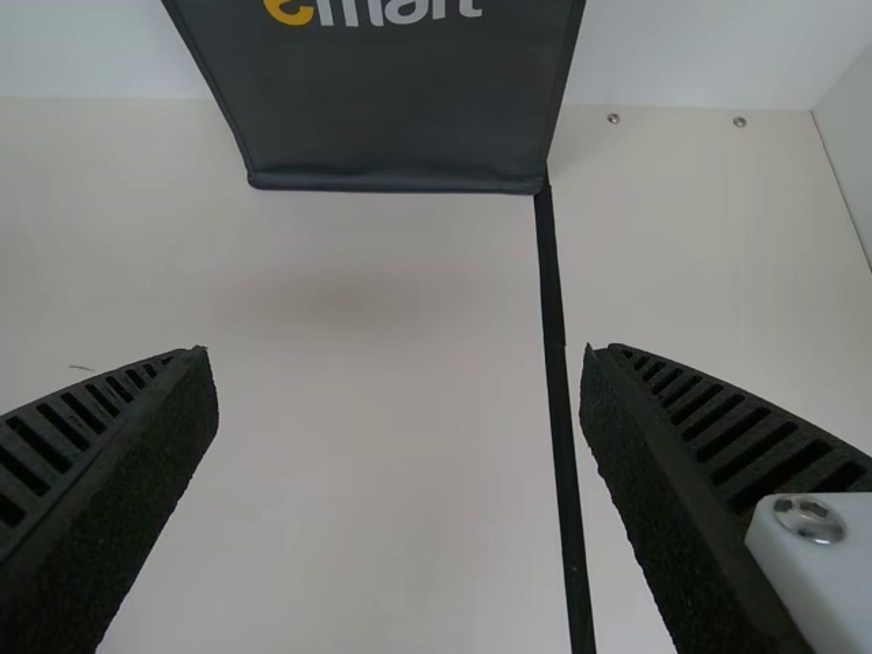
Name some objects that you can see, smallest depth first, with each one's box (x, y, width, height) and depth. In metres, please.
black strap: [534, 178, 61, 476]; 0.390 m
dark gray shopping bag: [164, 0, 421, 193]; 0.441 m

